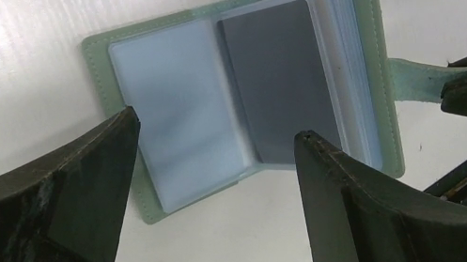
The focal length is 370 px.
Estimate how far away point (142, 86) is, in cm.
18.9
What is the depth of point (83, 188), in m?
0.099
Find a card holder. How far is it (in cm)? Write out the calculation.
Position in the image: (204, 73)
Edge pixels: (226, 1), (258, 170)
Span in the image = √((258 − 226)² + (170 − 1)²) = 172 px
Actual span ≈ 10.2 cm
Distance = focal length × actual span ÷ span in the image = 370 × 10.2 ÷ 172 = 21.9 cm
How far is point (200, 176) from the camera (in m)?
0.209
